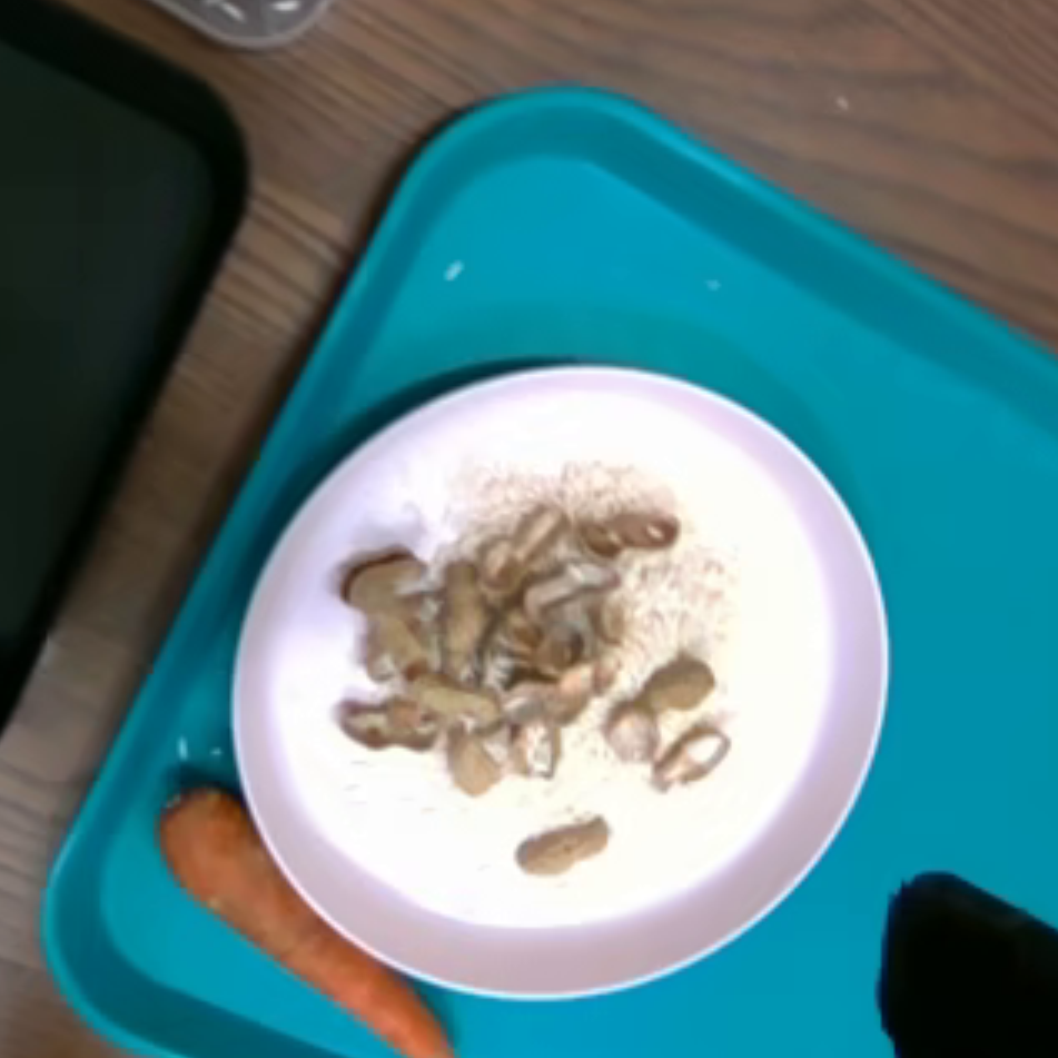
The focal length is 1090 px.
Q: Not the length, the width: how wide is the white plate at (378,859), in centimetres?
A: Something like 18.5 cm.
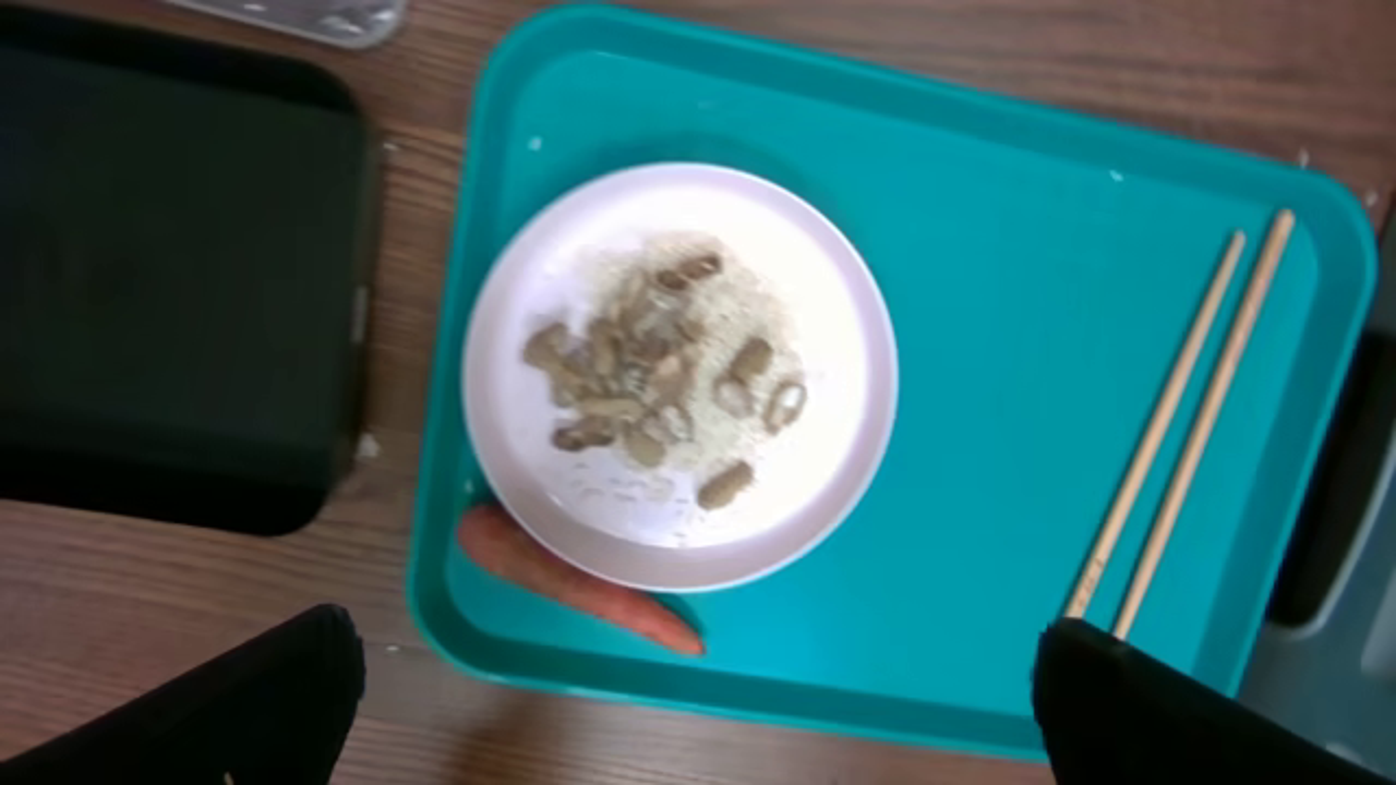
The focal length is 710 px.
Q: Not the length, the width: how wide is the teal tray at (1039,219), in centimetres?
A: Something like 41.1 cm.
